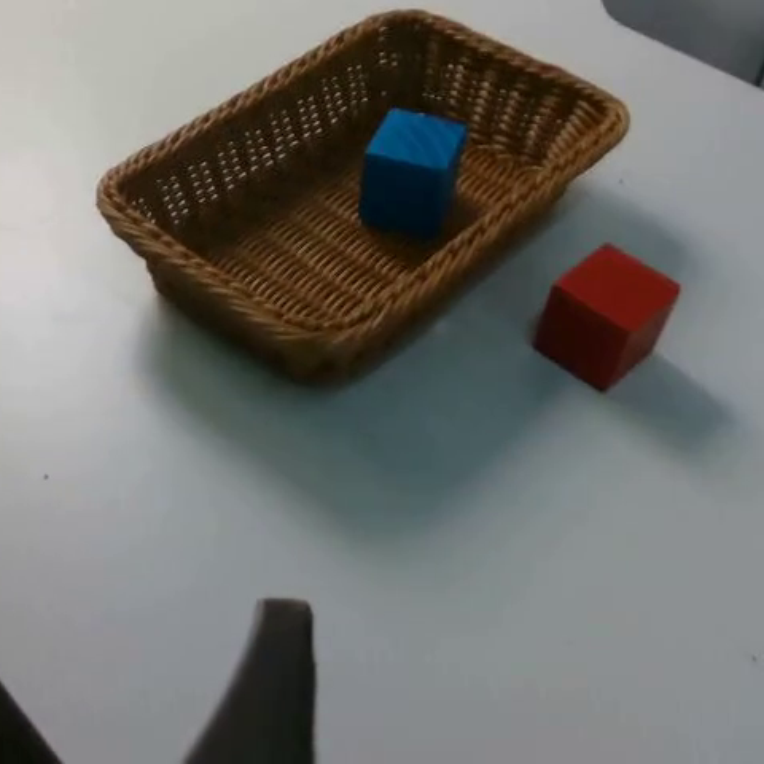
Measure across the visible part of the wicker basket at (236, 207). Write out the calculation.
Physical span: about 18.4 cm
Opposite edges: (282, 69), (464, 284)
Apparent span = sqrt((464 - 282)^2 + (284 - 69)^2) = 282 px
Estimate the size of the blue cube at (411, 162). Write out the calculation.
Physical span: about 7.1 cm
Opposite edges: (398, 231), (422, 114)
Apparent span = sqrt((422 - 398)^2 + (231 - 114)^2) = 119 px
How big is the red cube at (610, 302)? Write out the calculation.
Physical span: about 6.8 cm
Opposite edges: (571, 372), (635, 260)
Apparent span = sqrt((635 - 571)^2 + (372 - 260)^2) = 129 px
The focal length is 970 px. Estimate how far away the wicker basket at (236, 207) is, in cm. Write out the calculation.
Depth = focal length * physical span / apparent span = 970 * 18.4 / 282 = 63.3 cm
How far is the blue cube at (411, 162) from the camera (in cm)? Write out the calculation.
Depth = focal length * physical span / apparent span = 970 * 7.1 / 119 = 57.9 cm
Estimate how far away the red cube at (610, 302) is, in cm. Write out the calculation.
Depth = focal length * physical span / apparent span = 970 * 6.8 / 129 = 51.1 cm
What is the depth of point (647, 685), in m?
0.427
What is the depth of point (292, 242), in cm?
60.3
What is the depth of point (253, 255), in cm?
59.5
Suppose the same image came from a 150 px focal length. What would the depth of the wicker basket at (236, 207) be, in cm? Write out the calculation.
Depth = focal length * physical span / apparent span = 150 * 18.4 / 282 = 9.8 cm
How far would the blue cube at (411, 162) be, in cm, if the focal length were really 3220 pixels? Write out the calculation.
Depth = focal length * physical span / apparent span = 3220 * 7.1 / 119 = 192.1 cm
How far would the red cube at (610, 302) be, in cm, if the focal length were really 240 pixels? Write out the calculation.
Depth = focal length * physical span / apparent span = 240 * 6.8 / 129 = 12.7 cm
